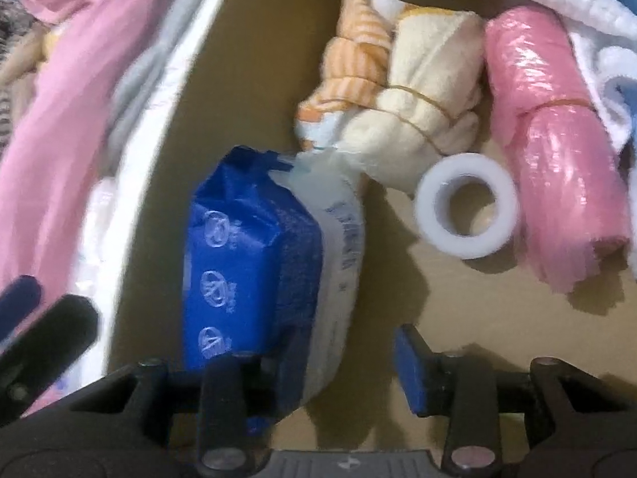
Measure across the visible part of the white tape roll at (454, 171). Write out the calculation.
Real size ~ 4.6 cm
Opposite edges: (458, 154), (473, 258)
Size in pixels = sqrt((473 - 458)**2 + (258 - 154)**2) = 105 px
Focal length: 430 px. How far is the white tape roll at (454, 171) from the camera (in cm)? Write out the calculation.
Depth = focal length * real size / size in pixels = 430 * 4.6 / 105 = 18.8 cm
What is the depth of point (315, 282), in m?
0.145
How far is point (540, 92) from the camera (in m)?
0.153
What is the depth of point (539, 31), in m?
0.157
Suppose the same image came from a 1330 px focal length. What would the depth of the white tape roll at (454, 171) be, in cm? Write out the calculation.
Depth = focal length * real size / size in pixels = 1330 * 4.6 / 105 = 58.3 cm
